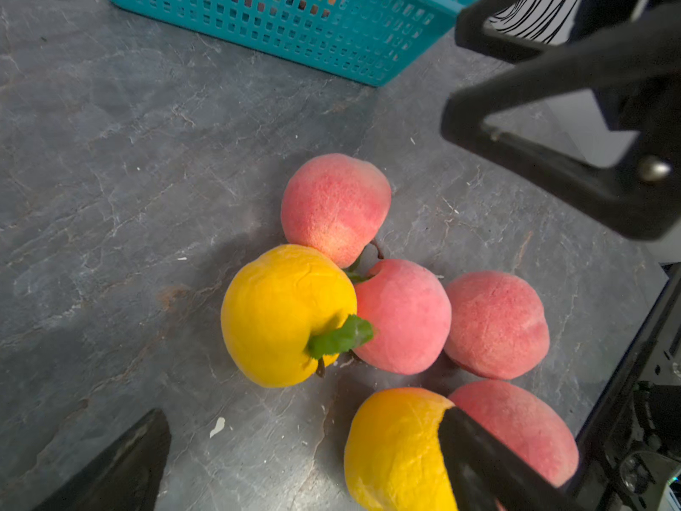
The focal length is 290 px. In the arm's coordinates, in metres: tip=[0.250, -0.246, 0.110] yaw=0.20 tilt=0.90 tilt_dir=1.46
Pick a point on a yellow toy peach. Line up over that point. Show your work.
Yellow toy peach: at (289, 316)
Going straight down, the gripper lands at: (246, 399)
Error right in the image ≈ 0.006 m
Error up in the image ≈ 0.040 m
Image right, in the arm's axes = (cos(yaw), sin(yaw)) = (cos(0.20), sin(0.20)) = (0.980, 0.199)
Image up, in the arm's axes = (-sin(yaw), cos(yaw)) = (-0.199, 0.980)
Move = error right * image right + error up * image up = 0.006 * (0.980, 0.199) + 0.040 * (-0.199, 0.980) = (-0.002, 0.040) m
Goal = tip + move = (0.250, -0.246) + (-0.002, 0.040) = (0.248, -0.206) m
Distance to move = sqrt((-0.002)^2 + 0.040^2) = 0.040 m
Already lined up (within 0.02 m)? 0.040 >= 0.02, so no
